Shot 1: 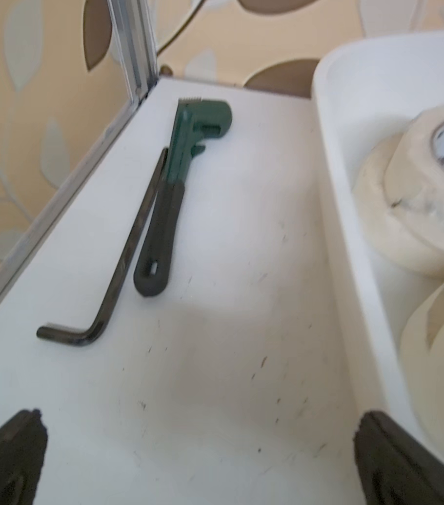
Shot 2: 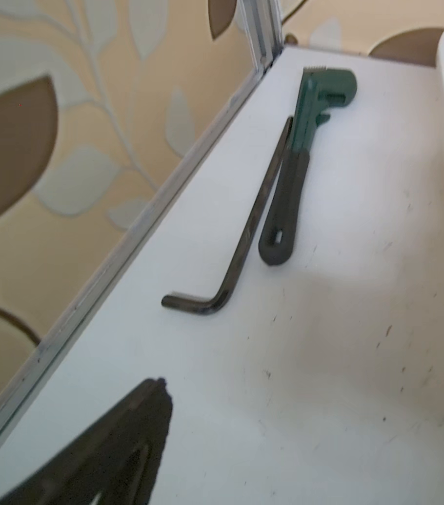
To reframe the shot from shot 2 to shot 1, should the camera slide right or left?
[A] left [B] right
B
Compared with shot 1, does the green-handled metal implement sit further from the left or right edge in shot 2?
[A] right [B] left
B
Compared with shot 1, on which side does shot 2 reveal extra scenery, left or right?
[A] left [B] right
A
